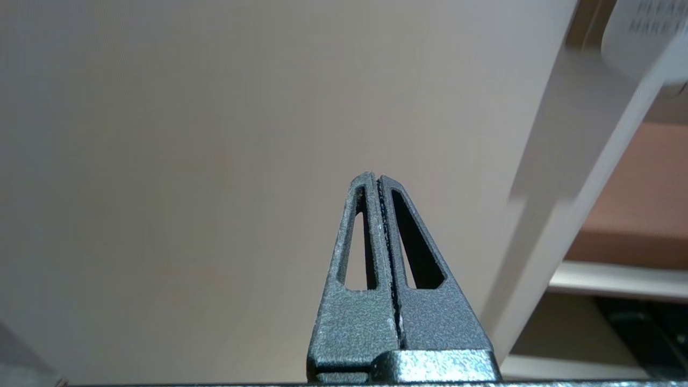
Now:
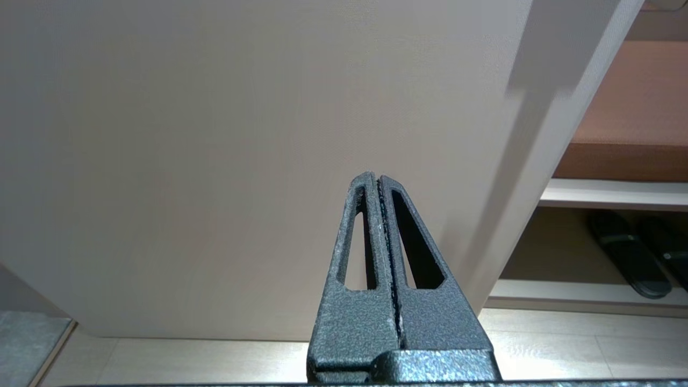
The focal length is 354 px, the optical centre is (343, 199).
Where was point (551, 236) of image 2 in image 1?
[559, 308]
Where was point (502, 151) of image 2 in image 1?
[511, 244]
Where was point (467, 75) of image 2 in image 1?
[478, 177]
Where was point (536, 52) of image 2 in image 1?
[545, 162]
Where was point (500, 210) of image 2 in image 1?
[507, 296]
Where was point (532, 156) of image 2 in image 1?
[541, 251]
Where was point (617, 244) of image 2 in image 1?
[629, 322]
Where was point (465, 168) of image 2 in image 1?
[473, 256]
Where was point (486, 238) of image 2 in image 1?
[492, 321]
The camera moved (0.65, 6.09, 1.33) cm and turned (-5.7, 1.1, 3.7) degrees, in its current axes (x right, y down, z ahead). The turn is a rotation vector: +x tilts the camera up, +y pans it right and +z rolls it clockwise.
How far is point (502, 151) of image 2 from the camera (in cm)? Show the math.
In image 1: (511, 244)
Lens distortion: small
With the camera's turn undone = (511, 244) rotated by (5.7, -1.1, -3.7) degrees = (503, 198)
Disparity in y = 198 − 151 = 47 px
Pixels from centre = 198 − 199 = -1 px
Depth = (focal length × move down − pixels from centre × move ahead) ÷ disparity = (354 × 6.09 − (-1) × 1.33) ÷ 47 = (2155.86 − (-1.33)) ÷ 47 = 2157.19 ÷ 47 = 45.9 cm
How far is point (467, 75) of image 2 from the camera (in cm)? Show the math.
In image 1: (478, 177)
Lens distortion: small
With the camera's turn undone = (478, 177) rotated by (5.7, -1.1, -3.7) degrees = (469, 133)
Disparity in y = 133 − 75 = 58 px
Pixels from centre = 133 − 199 = -66 px
Depth = (focal length × move down − pixels from centre × move ahead) ÷ disparity = (354 × 6.09 − (-66) × 1.33) ÷ 58 = (2155.86 − (-87.78)) ÷ 58 = 2243.64 ÷ 58 = 38.7 cm
